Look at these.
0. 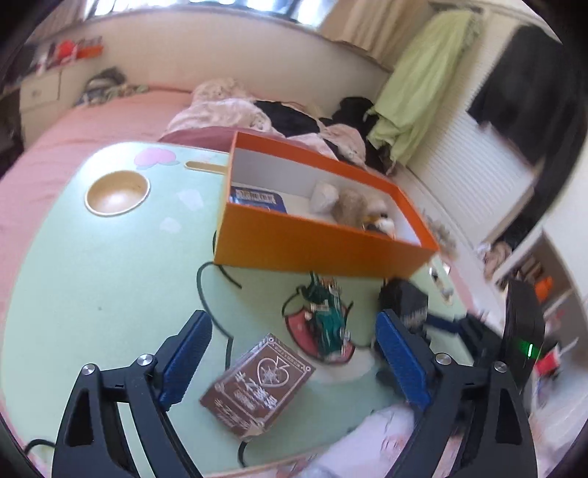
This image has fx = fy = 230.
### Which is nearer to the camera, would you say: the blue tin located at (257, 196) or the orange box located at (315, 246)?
the orange box

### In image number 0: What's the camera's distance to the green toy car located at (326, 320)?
0.159 m

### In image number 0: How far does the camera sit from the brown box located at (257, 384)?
0.114 m

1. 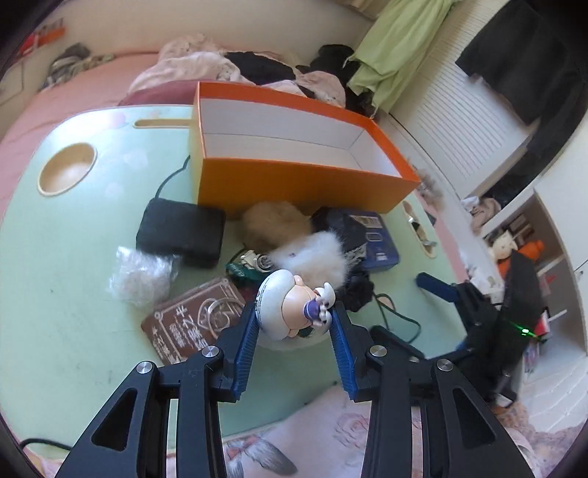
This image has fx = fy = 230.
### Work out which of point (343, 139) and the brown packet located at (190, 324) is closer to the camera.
the brown packet located at (190, 324)

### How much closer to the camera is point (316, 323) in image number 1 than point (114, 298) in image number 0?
0.027 m

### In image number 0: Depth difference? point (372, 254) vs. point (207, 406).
0.109 m

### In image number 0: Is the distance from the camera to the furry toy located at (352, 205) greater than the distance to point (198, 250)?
yes

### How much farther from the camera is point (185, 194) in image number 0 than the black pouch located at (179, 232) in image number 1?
0.093 m

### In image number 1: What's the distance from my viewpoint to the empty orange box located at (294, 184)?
0.155 m

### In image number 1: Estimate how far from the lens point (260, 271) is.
0.137 m

